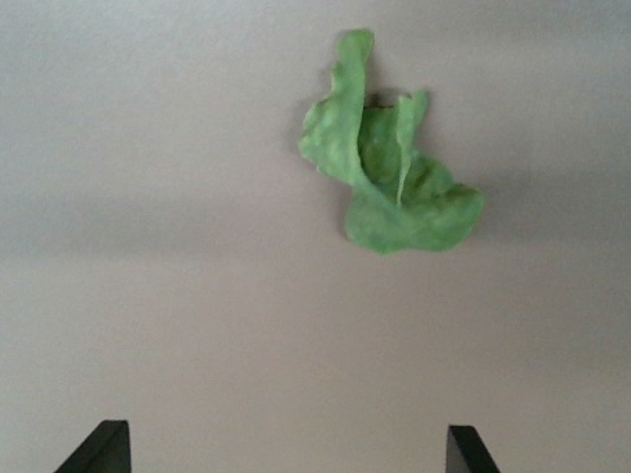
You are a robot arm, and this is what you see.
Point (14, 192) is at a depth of 0.328 meters.
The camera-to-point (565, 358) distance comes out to 0.339 meters.
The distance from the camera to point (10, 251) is 0.346 meters.
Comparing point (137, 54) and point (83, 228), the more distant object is point (83, 228).
